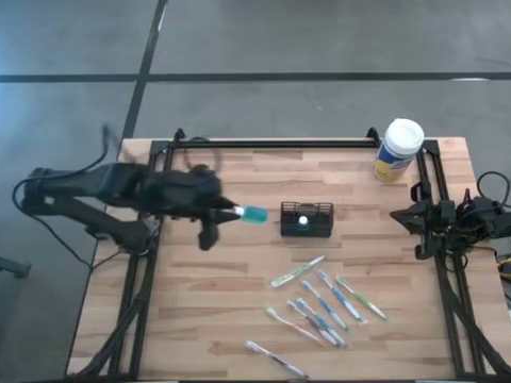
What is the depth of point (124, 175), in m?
0.590
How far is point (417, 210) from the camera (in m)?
0.801
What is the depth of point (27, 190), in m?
0.635
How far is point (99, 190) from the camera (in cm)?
57.0
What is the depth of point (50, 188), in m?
0.622
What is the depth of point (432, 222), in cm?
79.5
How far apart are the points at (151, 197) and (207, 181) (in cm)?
10.3
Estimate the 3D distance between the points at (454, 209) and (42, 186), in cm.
83.5
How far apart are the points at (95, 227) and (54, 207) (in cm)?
11.6
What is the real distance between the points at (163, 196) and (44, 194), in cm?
28.4
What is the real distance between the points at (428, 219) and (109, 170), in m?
0.697
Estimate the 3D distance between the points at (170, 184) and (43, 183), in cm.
27.4
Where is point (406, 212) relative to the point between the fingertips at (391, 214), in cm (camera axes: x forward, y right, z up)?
-0.2, 3.5, 0.5
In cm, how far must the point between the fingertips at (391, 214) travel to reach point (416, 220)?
5.9
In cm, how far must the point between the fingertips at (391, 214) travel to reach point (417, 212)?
6.2
